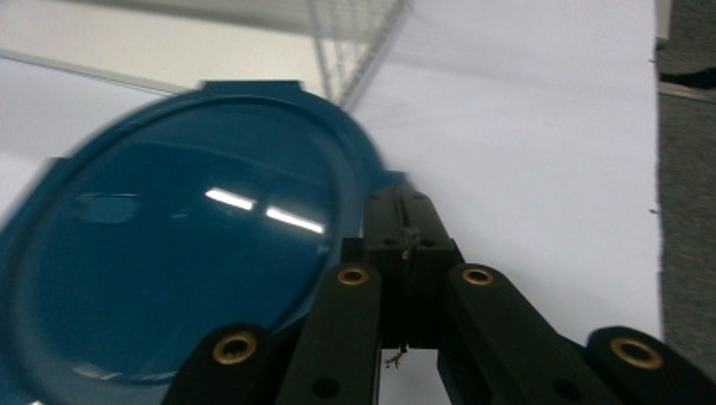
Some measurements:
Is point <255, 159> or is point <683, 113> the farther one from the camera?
point <683, 113>
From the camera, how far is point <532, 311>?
0.062 m
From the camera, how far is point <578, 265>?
0.176 m
